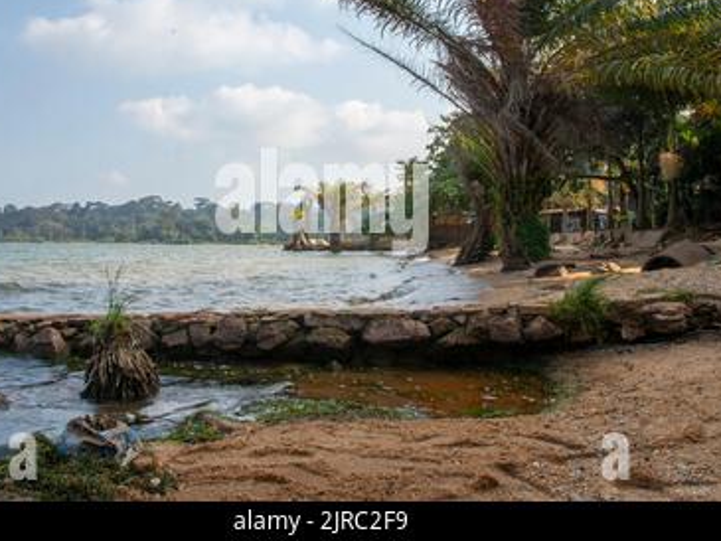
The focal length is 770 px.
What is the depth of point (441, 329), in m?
7.547
